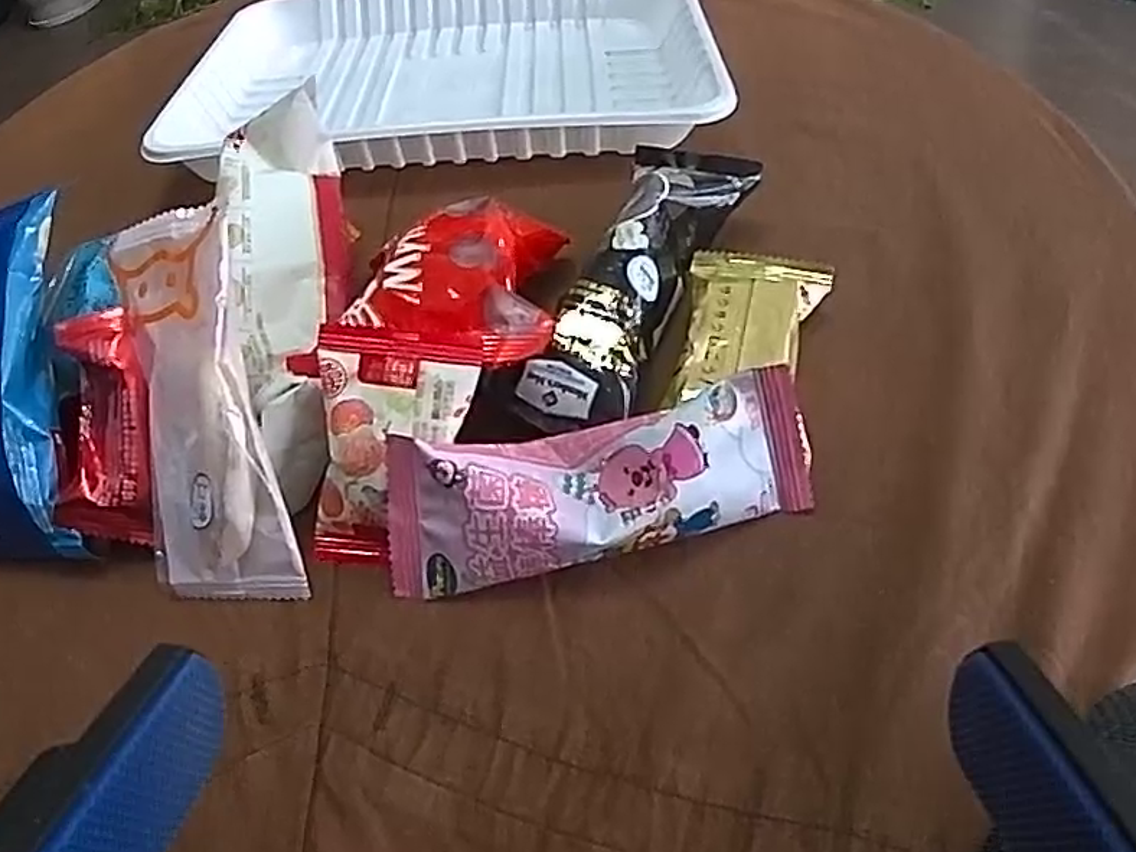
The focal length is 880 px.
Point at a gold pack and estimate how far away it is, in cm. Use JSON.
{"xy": [746, 314], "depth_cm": 27.0}
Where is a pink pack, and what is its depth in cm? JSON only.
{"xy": [594, 502], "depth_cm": 22.0}
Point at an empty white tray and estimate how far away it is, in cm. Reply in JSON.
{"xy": [206, 120], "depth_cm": 38.2}
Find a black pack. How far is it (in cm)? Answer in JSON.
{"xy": [630, 300], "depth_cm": 26.3}
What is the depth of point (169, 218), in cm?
21.1
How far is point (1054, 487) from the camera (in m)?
0.228
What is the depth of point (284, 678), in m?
0.206
